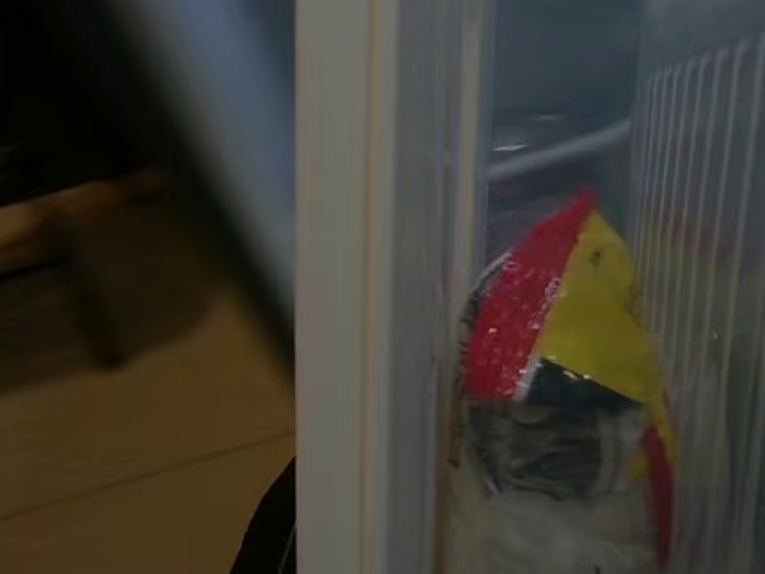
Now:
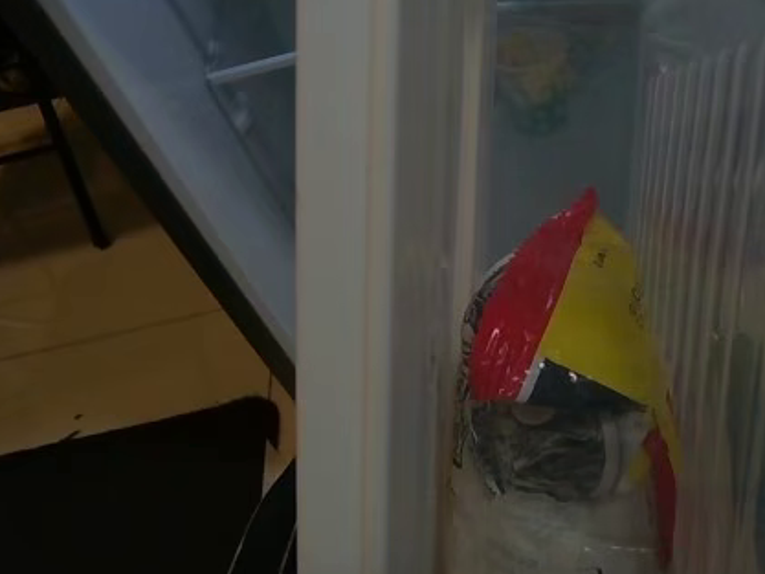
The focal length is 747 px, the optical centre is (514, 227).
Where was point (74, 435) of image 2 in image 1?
out of view
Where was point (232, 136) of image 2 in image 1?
hidden
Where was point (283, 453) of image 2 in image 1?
out of view
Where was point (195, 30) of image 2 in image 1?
hidden
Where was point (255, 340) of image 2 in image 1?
hidden
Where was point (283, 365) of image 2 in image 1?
hidden
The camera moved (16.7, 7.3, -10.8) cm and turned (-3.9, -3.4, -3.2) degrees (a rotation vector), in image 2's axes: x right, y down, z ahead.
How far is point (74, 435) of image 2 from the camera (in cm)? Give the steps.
Match in image 1: out of view, so can't triangulate
Depth by eye ≈ 103.9 cm
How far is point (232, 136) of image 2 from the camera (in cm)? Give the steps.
Match in image 1: hidden, so can't triangulate
Depth by eye ≈ 67.5 cm
